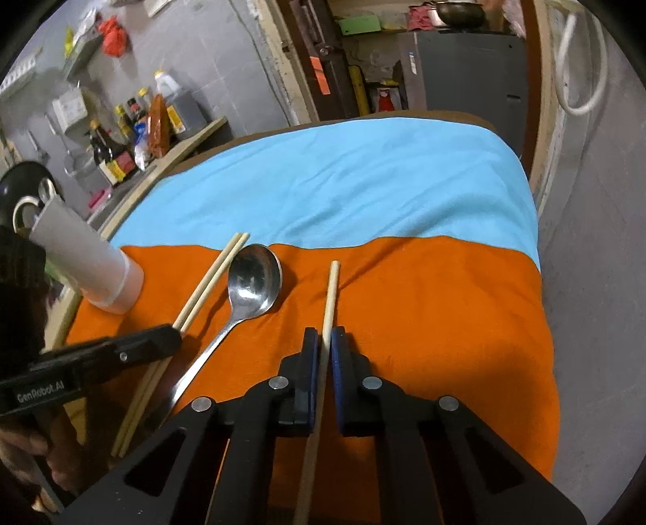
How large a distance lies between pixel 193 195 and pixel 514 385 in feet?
1.025

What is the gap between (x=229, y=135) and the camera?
25.65 inches

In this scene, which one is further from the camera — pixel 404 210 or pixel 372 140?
pixel 372 140

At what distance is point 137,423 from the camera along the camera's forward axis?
0.342ft

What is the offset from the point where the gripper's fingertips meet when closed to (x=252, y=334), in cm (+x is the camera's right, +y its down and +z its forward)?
(-4.0, 0.1, 0.6)

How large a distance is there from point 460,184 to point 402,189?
4.4 centimetres

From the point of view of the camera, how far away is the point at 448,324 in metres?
0.109

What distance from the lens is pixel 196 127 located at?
56.1 centimetres

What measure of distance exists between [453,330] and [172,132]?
0.802 metres

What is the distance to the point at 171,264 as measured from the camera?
0.200 m

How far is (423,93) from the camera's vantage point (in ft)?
2.311

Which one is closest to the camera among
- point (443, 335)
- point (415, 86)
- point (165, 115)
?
point (443, 335)

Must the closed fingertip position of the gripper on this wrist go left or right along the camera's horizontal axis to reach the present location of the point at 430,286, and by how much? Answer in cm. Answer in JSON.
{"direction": "right", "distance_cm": 5.8}

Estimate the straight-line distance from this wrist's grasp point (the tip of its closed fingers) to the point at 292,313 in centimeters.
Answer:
2.3

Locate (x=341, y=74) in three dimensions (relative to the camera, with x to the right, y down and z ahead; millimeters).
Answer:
(114, -1055, 1030)

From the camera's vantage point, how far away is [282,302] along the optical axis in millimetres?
144

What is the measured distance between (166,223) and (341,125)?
213 millimetres

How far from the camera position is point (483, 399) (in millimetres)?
82

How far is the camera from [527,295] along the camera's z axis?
0.341ft

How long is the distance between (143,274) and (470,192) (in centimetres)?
29.7

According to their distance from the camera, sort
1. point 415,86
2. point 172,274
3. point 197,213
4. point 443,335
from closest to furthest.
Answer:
point 443,335, point 172,274, point 197,213, point 415,86

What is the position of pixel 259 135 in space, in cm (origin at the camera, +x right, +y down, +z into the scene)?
(-7.8, -17.0, 27.4)

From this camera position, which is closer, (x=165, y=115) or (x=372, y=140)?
(x=372, y=140)

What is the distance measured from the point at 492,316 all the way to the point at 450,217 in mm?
68

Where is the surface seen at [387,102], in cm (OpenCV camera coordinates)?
(40.2, -100.7, 121.3)

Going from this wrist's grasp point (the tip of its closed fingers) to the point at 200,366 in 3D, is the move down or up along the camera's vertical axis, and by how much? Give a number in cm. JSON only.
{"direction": "down", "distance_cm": 2.2}

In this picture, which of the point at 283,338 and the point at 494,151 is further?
the point at 494,151
